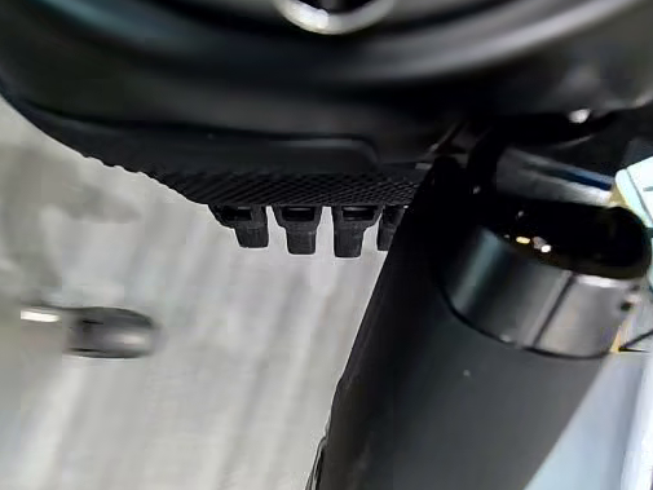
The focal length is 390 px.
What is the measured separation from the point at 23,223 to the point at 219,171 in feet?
1.818

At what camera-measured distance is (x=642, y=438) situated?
1.780 ft

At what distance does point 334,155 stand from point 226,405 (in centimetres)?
67.9

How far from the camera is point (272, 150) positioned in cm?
6.5

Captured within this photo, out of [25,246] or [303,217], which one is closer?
[303,217]

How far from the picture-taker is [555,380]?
0.222 feet

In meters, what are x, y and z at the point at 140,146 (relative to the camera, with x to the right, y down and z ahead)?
(-0.030, -0.016, 0.066)

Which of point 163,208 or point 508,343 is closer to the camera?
point 508,343

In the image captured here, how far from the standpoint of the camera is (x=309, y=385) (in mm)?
770

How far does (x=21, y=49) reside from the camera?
0.174ft

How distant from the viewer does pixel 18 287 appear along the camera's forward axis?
0.491 metres

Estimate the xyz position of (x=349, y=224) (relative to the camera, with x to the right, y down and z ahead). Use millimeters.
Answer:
(8, -6, 129)

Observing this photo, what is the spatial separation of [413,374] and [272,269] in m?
0.651

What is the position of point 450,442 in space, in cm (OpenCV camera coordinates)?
(2.5, 4.0, 7.6)

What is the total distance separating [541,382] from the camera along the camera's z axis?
0.067 meters

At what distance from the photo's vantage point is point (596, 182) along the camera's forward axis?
61 mm

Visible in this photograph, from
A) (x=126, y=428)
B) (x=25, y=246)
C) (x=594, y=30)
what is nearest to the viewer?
(x=594, y=30)

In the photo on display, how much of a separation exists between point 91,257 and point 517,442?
0.587 metres

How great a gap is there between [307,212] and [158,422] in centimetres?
58.7

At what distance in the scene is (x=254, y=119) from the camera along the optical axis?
0.060 meters

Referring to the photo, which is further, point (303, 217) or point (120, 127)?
point (303, 217)

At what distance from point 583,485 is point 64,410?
774mm

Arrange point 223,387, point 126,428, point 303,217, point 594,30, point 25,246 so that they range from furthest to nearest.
point 223,387 → point 126,428 → point 25,246 → point 303,217 → point 594,30
